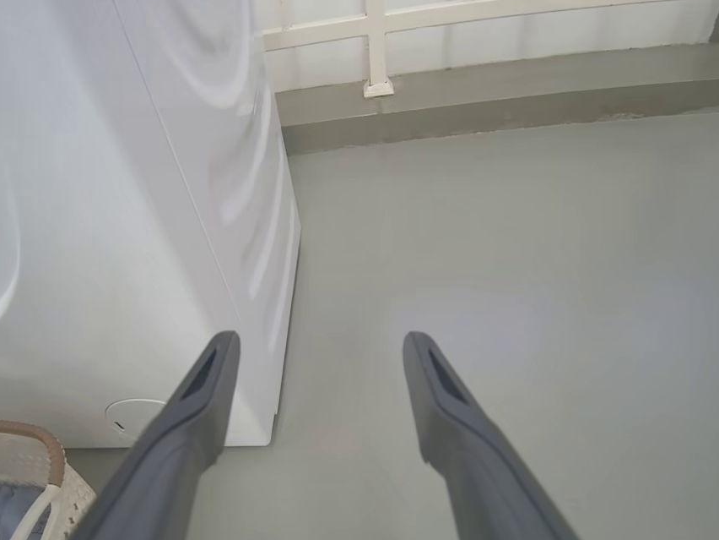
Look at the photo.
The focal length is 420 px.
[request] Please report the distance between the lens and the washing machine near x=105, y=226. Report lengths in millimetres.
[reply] Looks like 227 mm.
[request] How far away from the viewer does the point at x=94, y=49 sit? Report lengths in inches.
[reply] Depth: 7.0 in.
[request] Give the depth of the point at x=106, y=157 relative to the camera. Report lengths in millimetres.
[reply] About 198 mm from the camera.
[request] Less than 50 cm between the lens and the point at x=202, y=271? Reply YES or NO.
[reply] YES
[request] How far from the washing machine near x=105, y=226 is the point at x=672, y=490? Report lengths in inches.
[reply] approx 20.6 in
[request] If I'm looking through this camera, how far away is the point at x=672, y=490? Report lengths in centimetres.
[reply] 40.5 cm from the camera.
